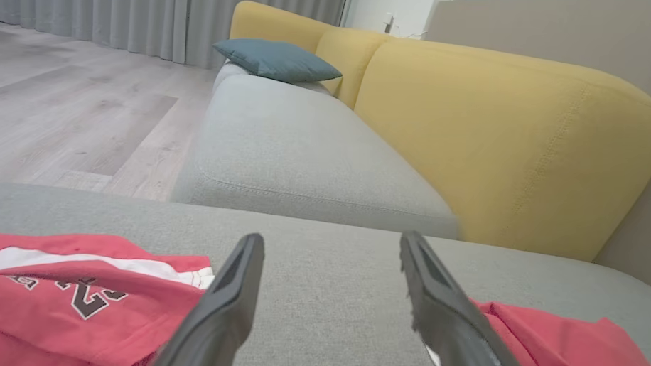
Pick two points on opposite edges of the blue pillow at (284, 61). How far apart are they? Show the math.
Physical size ≈ 64.7 cm
Endpoints: (214, 45), (341, 75)
Size in pixels = sqrt((341 - 214)^2 + (75 - 45)^2) = 130 px
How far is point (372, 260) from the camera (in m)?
0.393
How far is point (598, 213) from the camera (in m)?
0.690
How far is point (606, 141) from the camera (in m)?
0.610
